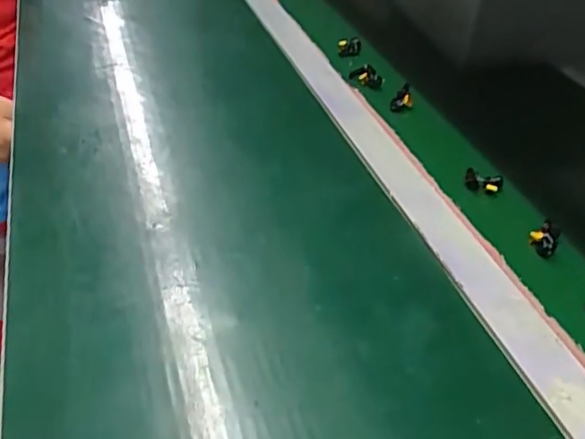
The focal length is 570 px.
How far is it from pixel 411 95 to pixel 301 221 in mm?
267

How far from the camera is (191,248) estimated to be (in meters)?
0.422

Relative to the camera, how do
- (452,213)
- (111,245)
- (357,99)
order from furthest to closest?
(357,99) → (452,213) → (111,245)

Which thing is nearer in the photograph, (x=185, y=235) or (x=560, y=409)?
(x=560, y=409)

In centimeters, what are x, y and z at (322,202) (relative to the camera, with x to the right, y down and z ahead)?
(2.4, -1.4, 46.6)

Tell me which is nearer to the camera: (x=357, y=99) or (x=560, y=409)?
(x=560, y=409)

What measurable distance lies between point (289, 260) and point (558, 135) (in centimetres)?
65.1

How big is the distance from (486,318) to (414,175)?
16.1 centimetres

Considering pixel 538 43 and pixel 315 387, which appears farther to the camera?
pixel 538 43

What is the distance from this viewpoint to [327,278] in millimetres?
394

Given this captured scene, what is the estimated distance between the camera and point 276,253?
1.368ft

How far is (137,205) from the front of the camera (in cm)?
45.1

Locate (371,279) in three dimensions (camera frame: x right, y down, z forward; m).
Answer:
(0.055, 0.043, 0.401)

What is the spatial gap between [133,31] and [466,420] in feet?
1.964

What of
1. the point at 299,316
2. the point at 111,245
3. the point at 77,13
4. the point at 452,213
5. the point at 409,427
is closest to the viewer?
the point at 409,427

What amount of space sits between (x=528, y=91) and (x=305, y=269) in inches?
21.30

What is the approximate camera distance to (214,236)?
1.427 feet

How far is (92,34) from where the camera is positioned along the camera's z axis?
26.15 inches

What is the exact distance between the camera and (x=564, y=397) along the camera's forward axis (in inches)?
13.41

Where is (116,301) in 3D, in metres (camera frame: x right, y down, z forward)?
(-0.116, 0.054, 0.377)

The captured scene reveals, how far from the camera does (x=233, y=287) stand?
1.294 ft

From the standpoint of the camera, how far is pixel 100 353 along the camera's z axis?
0.348m

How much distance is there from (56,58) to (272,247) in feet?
1.219
